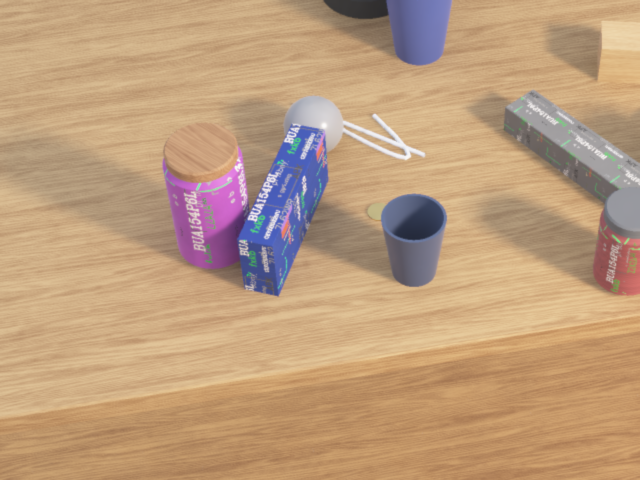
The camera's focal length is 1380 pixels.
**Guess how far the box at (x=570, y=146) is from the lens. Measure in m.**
About 1.51 m.

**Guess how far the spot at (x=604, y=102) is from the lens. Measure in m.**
About 1.61 m.

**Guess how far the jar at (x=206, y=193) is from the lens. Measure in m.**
About 1.38 m.

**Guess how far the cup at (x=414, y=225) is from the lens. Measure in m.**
About 1.44 m.

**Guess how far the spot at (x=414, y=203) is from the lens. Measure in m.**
About 1.42 m.

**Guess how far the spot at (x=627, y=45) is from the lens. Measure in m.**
About 1.60 m.

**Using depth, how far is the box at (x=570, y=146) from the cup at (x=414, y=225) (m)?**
Around 0.21 m, point to point.

